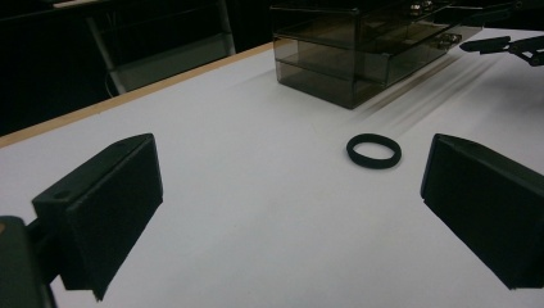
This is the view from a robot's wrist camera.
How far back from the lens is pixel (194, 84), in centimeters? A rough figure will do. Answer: 45 cm
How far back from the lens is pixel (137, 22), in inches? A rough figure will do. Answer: 68 in
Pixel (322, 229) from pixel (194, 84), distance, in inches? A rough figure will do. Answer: 14 in
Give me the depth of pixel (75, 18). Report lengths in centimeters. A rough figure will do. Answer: 108 cm
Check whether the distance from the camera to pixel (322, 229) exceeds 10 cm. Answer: Yes
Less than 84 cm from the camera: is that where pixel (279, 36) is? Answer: Yes
